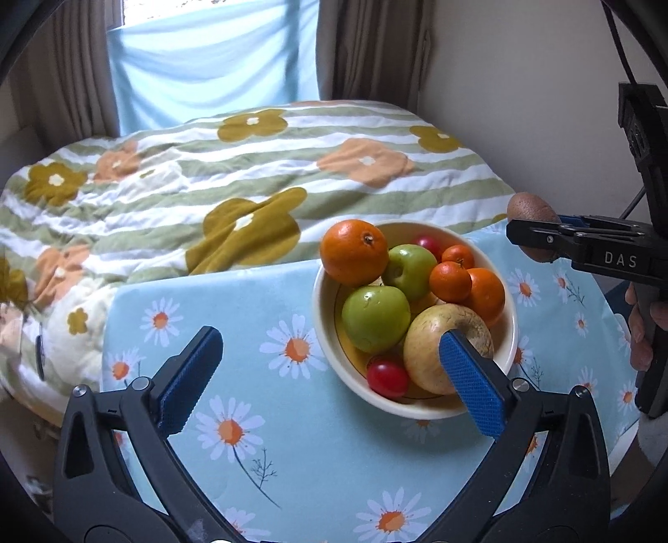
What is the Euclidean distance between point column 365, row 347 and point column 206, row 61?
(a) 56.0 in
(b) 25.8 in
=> a
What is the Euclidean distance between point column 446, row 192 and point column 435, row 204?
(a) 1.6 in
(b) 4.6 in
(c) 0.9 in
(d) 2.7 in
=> d
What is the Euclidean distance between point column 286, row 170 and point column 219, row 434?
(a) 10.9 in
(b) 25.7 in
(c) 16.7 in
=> b
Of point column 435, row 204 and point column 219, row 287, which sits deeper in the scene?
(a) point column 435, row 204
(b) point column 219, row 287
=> a
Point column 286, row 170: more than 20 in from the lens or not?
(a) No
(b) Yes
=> b
